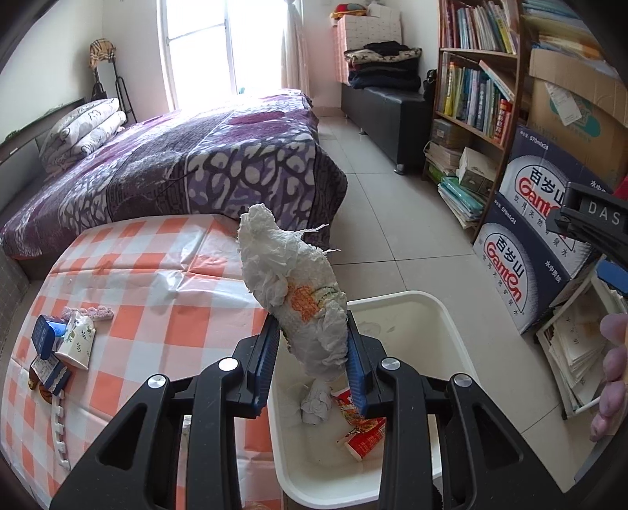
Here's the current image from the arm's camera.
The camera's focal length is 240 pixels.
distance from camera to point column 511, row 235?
~20 inches
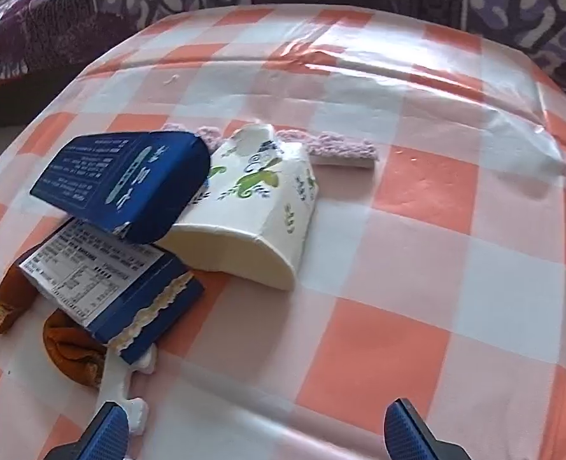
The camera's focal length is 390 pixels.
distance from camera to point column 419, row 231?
~8 inches
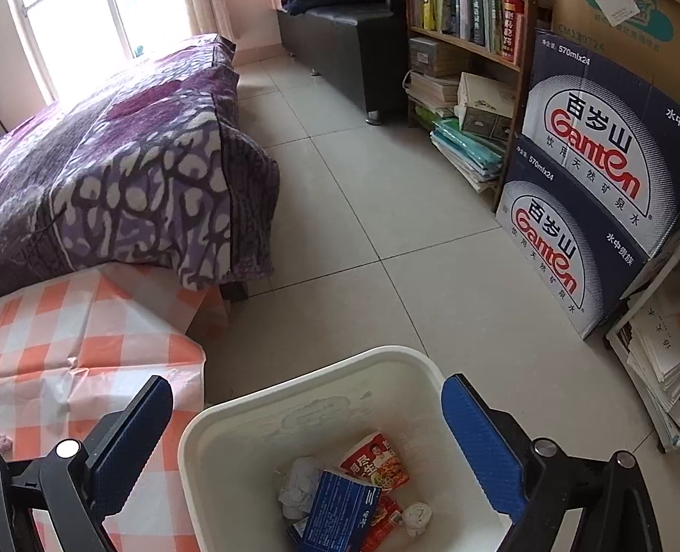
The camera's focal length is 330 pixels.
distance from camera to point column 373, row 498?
~13 inches
